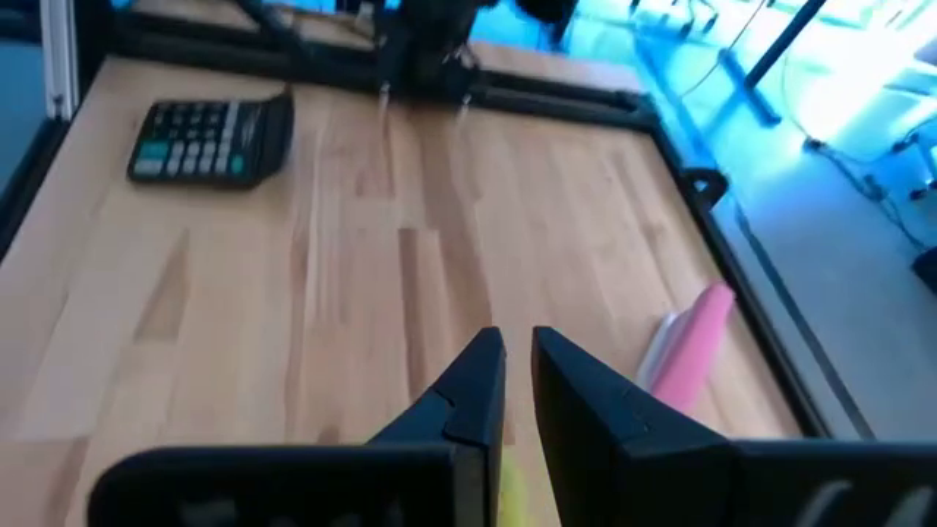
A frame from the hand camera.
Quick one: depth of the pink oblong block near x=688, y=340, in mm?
Its depth is about 436 mm.
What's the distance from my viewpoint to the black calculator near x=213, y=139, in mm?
The camera is 471 mm from the black calculator near x=213, y=139.
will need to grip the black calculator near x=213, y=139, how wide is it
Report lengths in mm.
About 145 mm across.
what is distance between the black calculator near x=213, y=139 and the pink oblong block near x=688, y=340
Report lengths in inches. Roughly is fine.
Close to 20 in.
